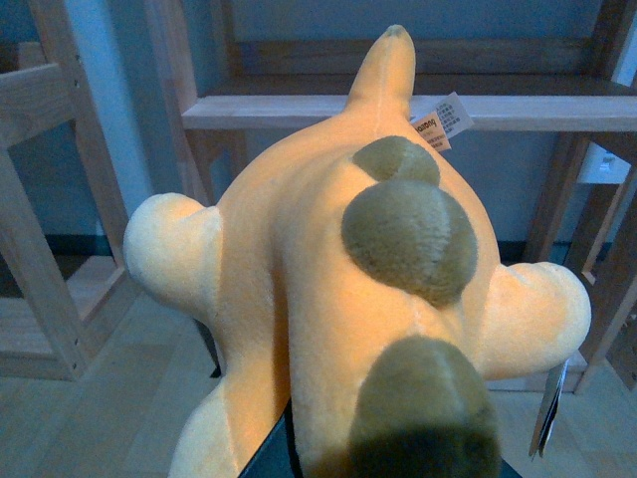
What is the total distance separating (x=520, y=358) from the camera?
0.139m

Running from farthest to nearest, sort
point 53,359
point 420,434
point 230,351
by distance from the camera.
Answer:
point 53,359
point 230,351
point 420,434

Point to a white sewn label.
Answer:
[442, 119]

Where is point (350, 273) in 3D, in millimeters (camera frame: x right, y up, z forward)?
(5, -5, 67)

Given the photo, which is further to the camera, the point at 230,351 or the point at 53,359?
the point at 53,359

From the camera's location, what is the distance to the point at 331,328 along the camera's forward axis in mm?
66

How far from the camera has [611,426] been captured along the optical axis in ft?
2.189

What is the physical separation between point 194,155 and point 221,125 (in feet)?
0.246

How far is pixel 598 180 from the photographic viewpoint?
758 millimetres

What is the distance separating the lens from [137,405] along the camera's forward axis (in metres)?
0.707

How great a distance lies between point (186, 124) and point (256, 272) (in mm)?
429

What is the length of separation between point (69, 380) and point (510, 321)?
85.3 centimetres

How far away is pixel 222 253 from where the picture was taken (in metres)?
0.127

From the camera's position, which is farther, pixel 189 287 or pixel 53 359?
pixel 53 359

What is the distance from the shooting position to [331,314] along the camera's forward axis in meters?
0.066

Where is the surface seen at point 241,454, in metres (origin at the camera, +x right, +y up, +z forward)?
(-0.021, -0.057, 0.106)

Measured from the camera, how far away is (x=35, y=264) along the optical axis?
26.68 inches

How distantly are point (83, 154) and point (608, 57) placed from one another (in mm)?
984
